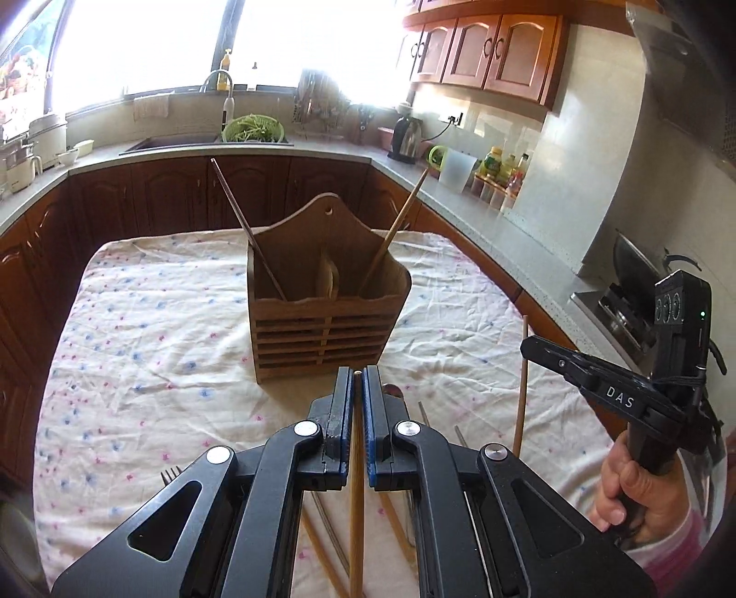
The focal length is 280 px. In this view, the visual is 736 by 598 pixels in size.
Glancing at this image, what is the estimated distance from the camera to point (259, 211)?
117.8 centimetres

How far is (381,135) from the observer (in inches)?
57.79

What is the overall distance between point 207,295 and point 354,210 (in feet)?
3.491

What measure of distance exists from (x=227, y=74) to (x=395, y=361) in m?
1.588

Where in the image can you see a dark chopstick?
(244,221)

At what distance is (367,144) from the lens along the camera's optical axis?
4.832ft

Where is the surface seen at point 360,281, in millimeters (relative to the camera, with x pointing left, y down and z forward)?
(-7, -22, 303)

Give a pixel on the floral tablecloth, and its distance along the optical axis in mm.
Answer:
(138, 350), 270 mm

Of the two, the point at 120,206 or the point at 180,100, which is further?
the point at 180,100

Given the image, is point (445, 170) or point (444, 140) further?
point (444, 140)

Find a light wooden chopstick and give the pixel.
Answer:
(357,497)

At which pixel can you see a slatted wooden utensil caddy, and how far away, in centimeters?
[322,322], 25.8 centimeters

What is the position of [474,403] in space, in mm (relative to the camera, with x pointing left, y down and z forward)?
(-154, 130, 325)

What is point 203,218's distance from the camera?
1094mm

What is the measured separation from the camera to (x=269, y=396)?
0.279 m

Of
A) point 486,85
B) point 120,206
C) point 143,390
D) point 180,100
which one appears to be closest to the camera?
point 143,390

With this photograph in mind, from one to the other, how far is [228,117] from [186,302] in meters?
1.317

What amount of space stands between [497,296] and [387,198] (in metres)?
0.701

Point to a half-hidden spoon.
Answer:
[393, 391]

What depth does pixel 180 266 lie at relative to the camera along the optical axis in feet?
1.315

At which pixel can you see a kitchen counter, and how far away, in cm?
(483, 207), 92.4 cm

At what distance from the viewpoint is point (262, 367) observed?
0.276 m

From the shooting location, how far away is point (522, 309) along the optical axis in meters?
0.570
